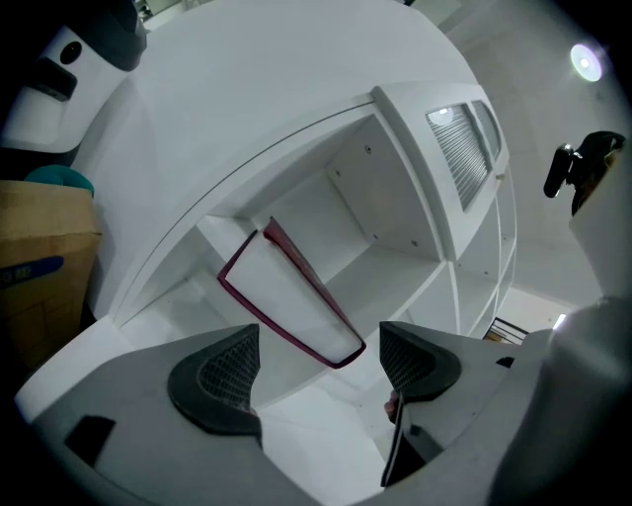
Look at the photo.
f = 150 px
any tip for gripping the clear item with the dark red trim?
grip gently, it may flex
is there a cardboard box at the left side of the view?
yes, a brown one
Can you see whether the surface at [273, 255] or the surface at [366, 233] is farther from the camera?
surface at [366, 233]
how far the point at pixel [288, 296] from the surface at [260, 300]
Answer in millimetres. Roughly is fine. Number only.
20
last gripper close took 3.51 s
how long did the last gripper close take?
3.51 s
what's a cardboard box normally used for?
storing or shipping things
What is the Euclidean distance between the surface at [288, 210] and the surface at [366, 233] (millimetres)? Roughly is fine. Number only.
224
